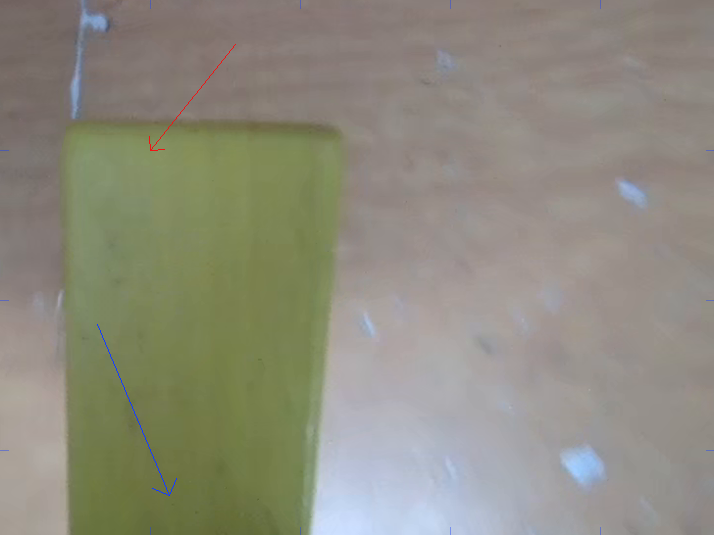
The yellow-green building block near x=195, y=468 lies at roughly 73 millimeters from the camera.
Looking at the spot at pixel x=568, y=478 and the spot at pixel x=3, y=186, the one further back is the spot at pixel x=568, y=478.
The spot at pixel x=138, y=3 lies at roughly 124 millimeters from the camera.
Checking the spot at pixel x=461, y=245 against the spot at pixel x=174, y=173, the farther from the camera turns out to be the spot at pixel x=461, y=245.
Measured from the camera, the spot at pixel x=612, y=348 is 159 millimeters away.
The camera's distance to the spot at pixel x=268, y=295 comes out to 72 millimeters.
